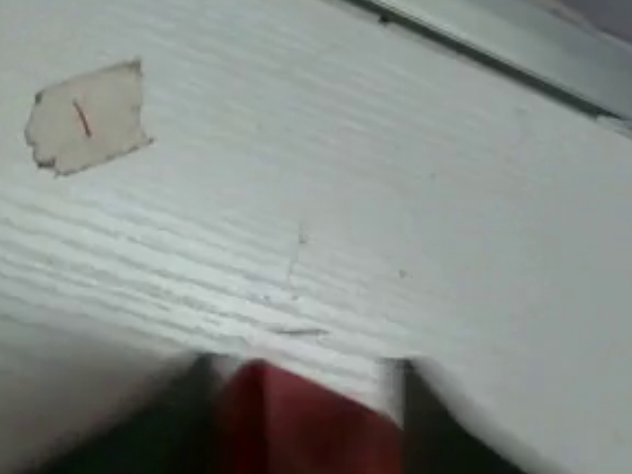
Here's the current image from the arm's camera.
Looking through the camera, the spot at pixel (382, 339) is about 21.3 centimeters away.
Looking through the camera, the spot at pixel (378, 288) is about 21.4 centimeters away.
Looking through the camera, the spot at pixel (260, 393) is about 17.9 centimeters away.
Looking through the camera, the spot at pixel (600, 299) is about 23.1 centimeters away.
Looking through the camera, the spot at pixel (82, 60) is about 20.3 centimeters away.
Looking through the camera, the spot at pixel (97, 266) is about 19.7 centimeters away.
